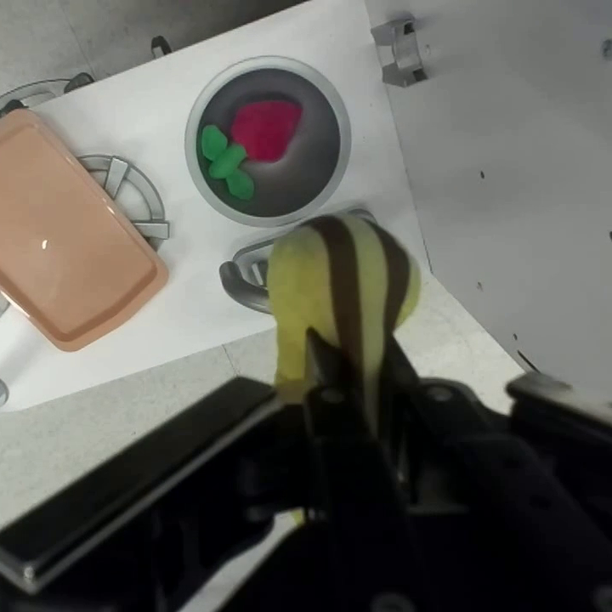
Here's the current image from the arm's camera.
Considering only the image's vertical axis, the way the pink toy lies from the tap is up.
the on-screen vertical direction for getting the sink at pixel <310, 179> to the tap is down
